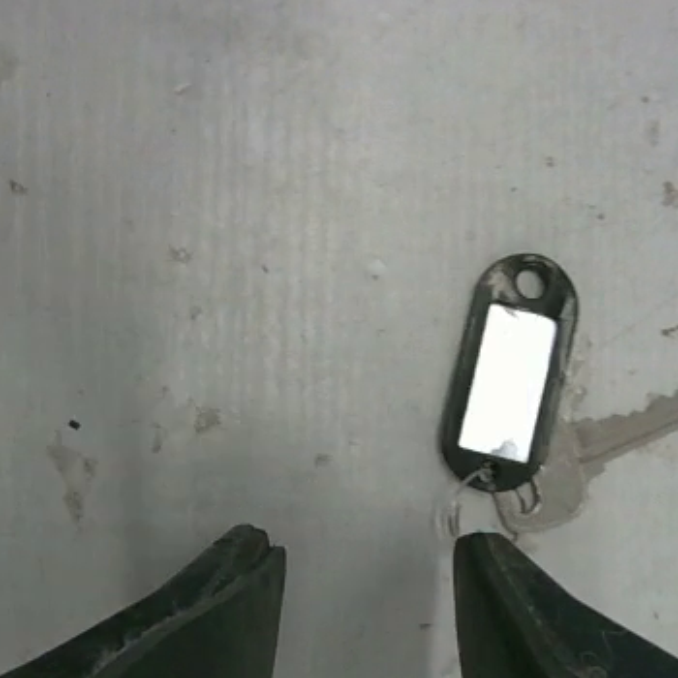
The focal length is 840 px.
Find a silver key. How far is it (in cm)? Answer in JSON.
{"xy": [589, 444], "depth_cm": 17.9}
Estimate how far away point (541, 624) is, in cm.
9.7
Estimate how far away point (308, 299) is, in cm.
16.1
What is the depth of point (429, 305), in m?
0.167
